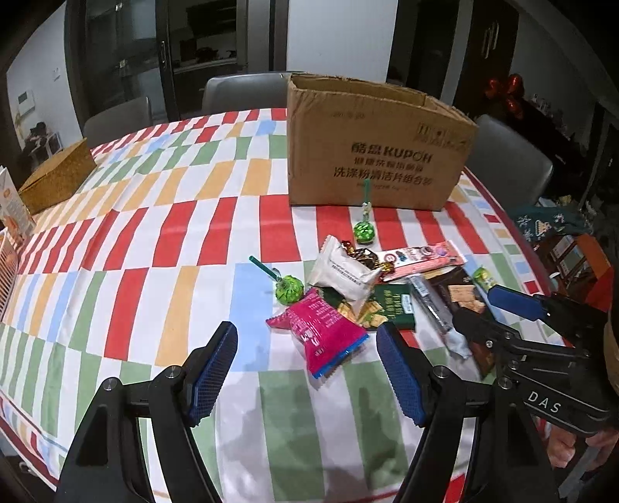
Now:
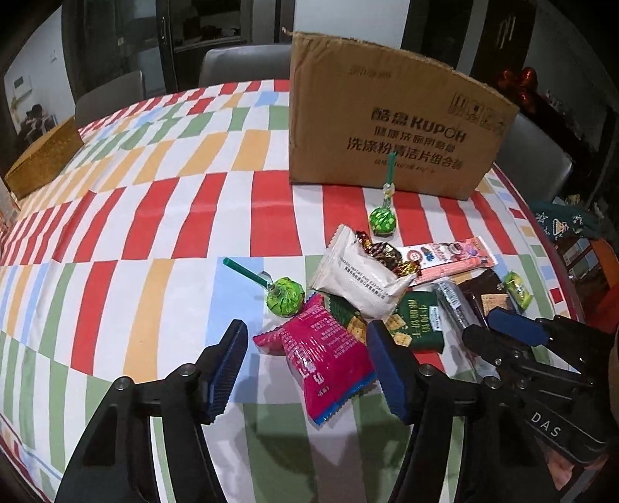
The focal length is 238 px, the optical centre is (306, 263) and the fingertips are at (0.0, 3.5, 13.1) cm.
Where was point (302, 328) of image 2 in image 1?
[303, 308]
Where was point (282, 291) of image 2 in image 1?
[287, 284]
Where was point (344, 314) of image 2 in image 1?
[333, 300]
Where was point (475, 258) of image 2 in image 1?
[444, 258]
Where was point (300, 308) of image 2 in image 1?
[300, 297]
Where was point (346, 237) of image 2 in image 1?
[332, 244]
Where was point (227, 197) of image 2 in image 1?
[239, 217]
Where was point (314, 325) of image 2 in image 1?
[311, 305]
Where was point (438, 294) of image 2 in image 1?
[410, 286]
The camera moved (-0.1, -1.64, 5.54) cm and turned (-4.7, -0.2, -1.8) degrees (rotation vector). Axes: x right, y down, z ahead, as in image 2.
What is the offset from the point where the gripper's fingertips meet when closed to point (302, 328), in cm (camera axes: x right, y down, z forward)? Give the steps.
Same point in image 1: (303, 308)
Lens distortion: small
With the camera's turn undone = (303, 308) rotated by (4.7, 0.2, 1.8) degrees = (303, 288)
Disparity in y = 288 - 328 = -40 px
Pixels from centre = 288 - 263 = 25 px
Depth = (focal length × move down - pixels from centre × move ahead) / disparity = (238 × (-1.64) - 25 × 5.54) / (-40) = (-390.32 - 138.5) / (-40) = -528.82 / (-40) = 13.2 cm
Right of the camera = (x - centre x) × depth / focal length = (302 - 306) × 13.2 / 238 = -0.2 cm
Down from the camera = (y - centre y) × depth / focal length = (328 - 263) × 13.2 / 238 = 3.6 cm
Offset = (right, down, depth) - fingertips = (-0.2, 3.6, 13.2) - (0.0, 3.5, 13.1) = (-0.2, 0.1, 0.1) cm
Between the fingers? yes
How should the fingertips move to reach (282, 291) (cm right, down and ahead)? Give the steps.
Same point in image 1: (287, 284)
Lens distortion: small
With the camera's turn undone = (287, 284) rotated by (4.7, 0.2, 1.8) degrees = (288, 264)
Disparity in y = 264 - 291 = -27 px
Pixels from centre = 264 - 263 = 1 px
Depth = (focal length × move down - pixels from centre × move ahead) / disparity = (238 × (-1.64) - 1 × 5.54) / (-27) = (-390.32 - 5.54) / (-27) = -395.86 / (-27) = 14.7 cm
Right of the camera = (x - centre x) × depth / focal length = (282 - 306) × 14.7 / 238 = -1.5 cm
Down from the camera = (y - centre y) × depth / focal length = (291 - 263) × 14.7 / 238 = 1.7 cm
Offset = (right, down, depth) - fingertips = (-1.5, 1.7, 14.7) - (0.0, 3.5, 13.1) = (-1.5, -1.8, 1.6) cm
Between the fingers? no
